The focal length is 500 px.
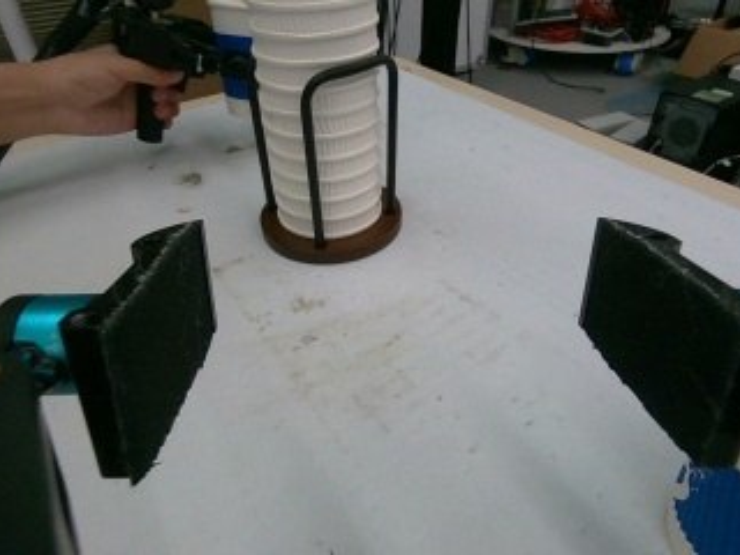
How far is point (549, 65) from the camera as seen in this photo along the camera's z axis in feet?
9.327

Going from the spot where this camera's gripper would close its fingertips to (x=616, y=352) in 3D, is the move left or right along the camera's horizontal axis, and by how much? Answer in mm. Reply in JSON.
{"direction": "right", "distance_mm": 43}

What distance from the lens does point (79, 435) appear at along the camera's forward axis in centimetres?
24.5

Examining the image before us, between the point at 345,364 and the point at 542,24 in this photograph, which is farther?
the point at 542,24

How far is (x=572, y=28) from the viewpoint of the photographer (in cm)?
271.8

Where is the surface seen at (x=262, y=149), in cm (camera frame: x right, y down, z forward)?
(-7.6, -9.1, 35.3)

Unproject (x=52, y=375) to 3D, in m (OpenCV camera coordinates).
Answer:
(-0.048, 0.015, 0.074)

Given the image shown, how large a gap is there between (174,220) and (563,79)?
8.962 feet

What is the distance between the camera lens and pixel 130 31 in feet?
1.269

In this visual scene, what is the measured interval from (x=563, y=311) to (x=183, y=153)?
383mm

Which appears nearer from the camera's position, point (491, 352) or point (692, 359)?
point (692, 359)

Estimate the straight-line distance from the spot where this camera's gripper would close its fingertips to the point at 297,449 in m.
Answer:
0.151

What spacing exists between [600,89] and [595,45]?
0.289m

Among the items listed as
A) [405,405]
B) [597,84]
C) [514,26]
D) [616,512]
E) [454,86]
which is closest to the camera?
[616,512]

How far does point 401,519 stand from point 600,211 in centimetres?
29.0

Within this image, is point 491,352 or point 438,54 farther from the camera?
point 438,54

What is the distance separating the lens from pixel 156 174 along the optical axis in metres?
0.463

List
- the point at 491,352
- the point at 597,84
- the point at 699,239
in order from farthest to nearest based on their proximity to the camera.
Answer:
the point at 597,84 → the point at 699,239 → the point at 491,352

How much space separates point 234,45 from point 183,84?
7.9cm

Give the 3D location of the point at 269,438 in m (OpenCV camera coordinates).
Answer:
(-0.049, 0.078, 0.242)

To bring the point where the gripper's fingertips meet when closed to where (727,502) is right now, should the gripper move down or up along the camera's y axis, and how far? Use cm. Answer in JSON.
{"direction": "down", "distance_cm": 6.6}

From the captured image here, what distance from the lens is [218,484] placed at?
0.224 metres

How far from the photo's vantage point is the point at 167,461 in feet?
0.765

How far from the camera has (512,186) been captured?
1.409 ft

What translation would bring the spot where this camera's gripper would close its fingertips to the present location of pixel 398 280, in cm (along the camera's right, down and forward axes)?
(1.3, -0.4, 22.1)

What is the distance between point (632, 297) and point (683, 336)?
0.014 m

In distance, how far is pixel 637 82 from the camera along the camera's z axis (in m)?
2.606
